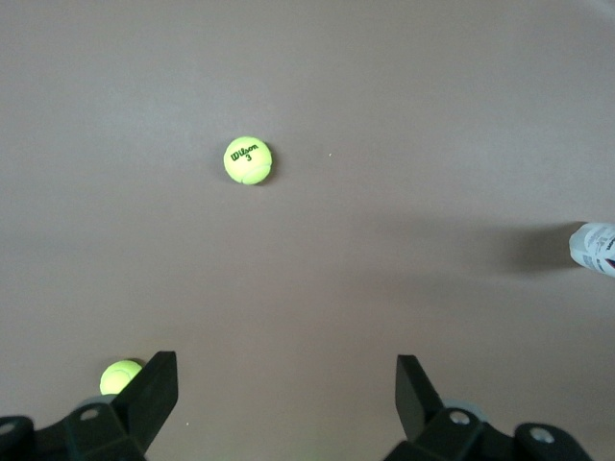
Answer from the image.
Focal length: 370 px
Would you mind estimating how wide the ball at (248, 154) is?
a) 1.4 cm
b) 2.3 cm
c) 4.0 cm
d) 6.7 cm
d) 6.7 cm
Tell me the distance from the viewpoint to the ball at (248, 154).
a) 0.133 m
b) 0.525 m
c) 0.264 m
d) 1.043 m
b) 0.525 m
